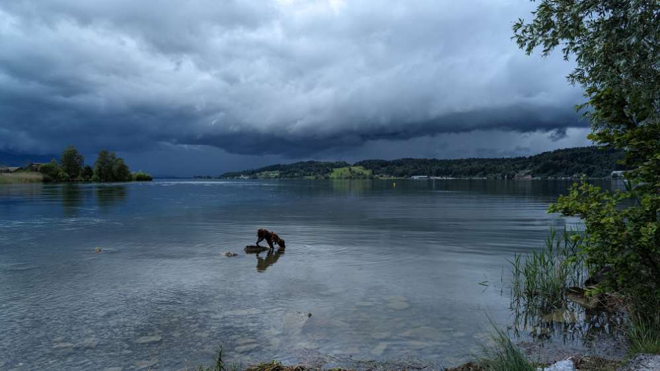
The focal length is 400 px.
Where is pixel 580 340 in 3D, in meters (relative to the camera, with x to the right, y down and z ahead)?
(6.98, 4.34, 11.04)

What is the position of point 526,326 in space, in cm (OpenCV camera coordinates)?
(610, 439, 1232)

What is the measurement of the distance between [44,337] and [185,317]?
3699mm

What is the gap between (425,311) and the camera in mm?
13570

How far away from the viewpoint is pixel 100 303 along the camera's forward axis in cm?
1412

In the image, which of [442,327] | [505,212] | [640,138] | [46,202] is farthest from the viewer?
[46,202]

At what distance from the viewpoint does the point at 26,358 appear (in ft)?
31.9

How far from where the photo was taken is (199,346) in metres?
10.6

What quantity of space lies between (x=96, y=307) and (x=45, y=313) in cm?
141

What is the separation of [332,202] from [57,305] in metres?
63.6

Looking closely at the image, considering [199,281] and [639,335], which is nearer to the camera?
[639,335]

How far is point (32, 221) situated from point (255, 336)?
40.8m

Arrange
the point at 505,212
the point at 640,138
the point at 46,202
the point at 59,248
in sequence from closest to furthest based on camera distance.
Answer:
the point at 640,138, the point at 59,248, the point at 505,212, the point at 46,202

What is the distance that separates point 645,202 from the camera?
9047 millimetres

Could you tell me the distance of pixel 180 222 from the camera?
42.1m

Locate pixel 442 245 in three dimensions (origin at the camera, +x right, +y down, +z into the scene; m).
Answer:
(7.99, 4.25, 28.17)

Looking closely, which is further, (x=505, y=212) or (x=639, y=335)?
(x=505, y=212)

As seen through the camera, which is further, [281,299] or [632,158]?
[281,299]

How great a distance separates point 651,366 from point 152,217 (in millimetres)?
48021

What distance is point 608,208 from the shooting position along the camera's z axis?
980cm

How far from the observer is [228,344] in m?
10.7

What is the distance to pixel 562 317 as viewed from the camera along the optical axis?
12.9 metres

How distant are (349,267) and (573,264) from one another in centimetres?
1018
